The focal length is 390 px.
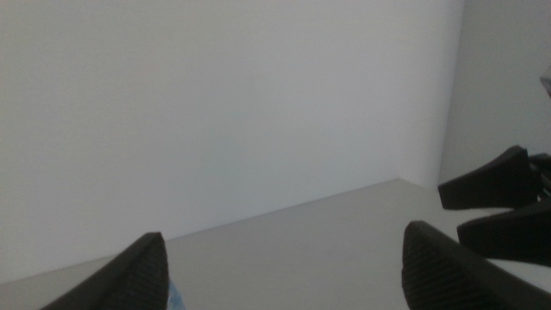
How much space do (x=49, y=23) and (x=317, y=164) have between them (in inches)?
19.40

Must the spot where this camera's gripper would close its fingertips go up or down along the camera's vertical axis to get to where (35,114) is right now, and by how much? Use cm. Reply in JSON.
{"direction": "up", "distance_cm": 8.2}

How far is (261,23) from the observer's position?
622 millimetres

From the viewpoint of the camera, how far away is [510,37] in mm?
800

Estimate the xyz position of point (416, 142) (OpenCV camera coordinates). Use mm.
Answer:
(319, -34, 913)

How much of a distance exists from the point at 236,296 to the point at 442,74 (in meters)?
0.680

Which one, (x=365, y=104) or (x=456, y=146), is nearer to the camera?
(x=365, y=104)

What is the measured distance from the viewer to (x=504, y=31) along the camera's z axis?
2.653 ft

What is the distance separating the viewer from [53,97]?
499 mm

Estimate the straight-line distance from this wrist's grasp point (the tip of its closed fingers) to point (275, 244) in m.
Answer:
0.546

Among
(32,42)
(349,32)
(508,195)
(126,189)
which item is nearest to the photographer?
(508,195)

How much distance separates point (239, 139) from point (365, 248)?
277mm

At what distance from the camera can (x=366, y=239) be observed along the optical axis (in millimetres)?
672

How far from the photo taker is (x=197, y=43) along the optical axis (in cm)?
57.7

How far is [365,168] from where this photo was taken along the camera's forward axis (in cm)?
84.8

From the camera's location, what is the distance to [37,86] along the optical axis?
1.598 feet

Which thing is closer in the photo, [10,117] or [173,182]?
[10,117]

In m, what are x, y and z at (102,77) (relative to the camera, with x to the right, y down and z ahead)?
(-0.236, -0.106, 0.523)

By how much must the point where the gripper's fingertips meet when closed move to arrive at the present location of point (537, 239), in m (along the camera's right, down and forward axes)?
(0.138, 0.017, 0.096)

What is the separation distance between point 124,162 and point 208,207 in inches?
6.50

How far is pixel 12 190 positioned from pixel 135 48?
0.798 ft

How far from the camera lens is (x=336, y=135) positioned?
774mm

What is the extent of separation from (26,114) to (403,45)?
674mm

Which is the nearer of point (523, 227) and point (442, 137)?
point (523, 227)

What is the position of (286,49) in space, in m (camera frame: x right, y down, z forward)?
(0.011, -0.182, 0.659)

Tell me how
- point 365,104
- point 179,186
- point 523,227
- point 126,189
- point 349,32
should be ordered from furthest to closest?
point 365,104
point 349,32
point 179,186
point 126,189
point 523,227

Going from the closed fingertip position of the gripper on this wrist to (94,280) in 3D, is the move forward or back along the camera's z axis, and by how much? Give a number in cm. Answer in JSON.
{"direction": "back", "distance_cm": 3.2}
